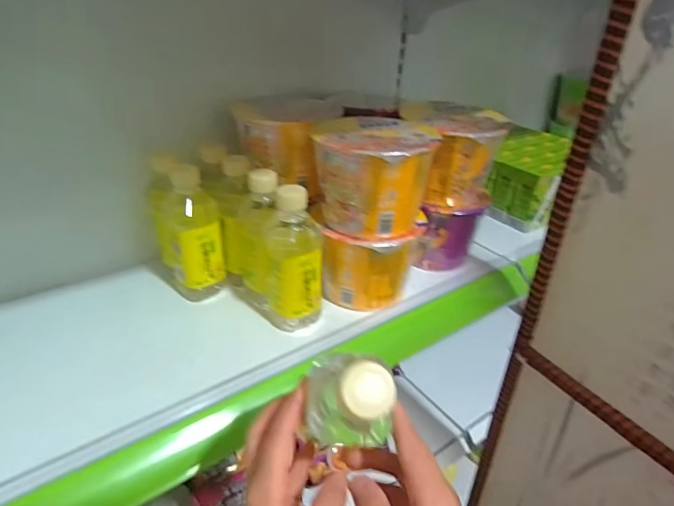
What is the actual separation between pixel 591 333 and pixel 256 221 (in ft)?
1.531

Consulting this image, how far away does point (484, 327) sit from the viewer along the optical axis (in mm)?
854

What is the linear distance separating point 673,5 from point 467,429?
75.5cm

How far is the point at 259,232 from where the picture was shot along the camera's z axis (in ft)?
1.674

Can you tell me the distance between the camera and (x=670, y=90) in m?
0.423

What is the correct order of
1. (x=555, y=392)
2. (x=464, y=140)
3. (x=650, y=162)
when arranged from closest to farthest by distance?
(x=650, y=162), (x=464, y=140), (x=555, y=392)

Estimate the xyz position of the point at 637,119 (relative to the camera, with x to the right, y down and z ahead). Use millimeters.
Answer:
(310, -138, 454)

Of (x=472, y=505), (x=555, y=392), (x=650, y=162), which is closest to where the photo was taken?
(x=650, y=162)

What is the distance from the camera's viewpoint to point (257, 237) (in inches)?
20.18

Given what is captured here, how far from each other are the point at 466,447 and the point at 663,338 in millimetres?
485

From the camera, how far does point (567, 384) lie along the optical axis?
0.594 meters

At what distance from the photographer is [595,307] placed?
57.3 centimetres

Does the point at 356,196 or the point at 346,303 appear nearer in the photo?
the point at 356,196

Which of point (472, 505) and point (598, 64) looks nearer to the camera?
point (598, 64)

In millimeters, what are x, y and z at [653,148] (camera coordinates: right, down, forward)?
(323, -106, 450)

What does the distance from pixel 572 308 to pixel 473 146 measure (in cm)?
27.8

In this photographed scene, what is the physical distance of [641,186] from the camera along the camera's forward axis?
0.468m

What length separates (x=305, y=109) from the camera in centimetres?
56.9

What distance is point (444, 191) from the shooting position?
58.7 centimetres

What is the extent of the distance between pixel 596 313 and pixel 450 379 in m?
0.401

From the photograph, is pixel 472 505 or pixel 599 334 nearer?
pixel 599 334

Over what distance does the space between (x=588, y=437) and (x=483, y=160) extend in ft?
1.344

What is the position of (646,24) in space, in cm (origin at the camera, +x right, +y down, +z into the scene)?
(29.8, -22.0, 42.4)
